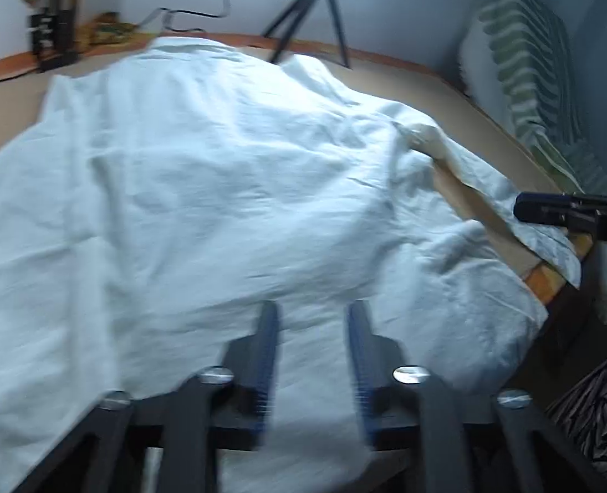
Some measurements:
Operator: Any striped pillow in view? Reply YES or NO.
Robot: YES
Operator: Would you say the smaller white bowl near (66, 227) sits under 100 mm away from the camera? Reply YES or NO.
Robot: not in this picture
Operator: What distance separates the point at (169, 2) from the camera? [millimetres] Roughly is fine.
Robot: 432
